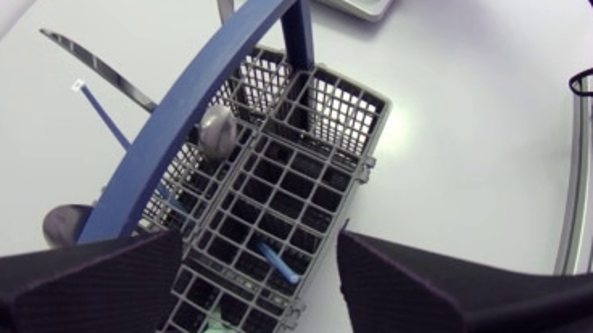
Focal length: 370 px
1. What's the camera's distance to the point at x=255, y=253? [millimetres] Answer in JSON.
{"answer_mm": 211}
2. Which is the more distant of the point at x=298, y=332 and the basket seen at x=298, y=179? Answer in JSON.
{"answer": "point at x=298, y=332"}
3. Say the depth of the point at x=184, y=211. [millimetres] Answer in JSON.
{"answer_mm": 223}
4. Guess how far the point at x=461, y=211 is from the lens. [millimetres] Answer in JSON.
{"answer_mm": 341}
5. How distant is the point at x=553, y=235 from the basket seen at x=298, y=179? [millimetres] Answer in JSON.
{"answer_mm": 306}
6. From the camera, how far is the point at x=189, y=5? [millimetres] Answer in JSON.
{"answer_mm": 457}
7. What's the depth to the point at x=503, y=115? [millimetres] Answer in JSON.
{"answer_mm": 383}
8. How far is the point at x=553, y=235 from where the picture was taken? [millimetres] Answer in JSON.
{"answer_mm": 327}
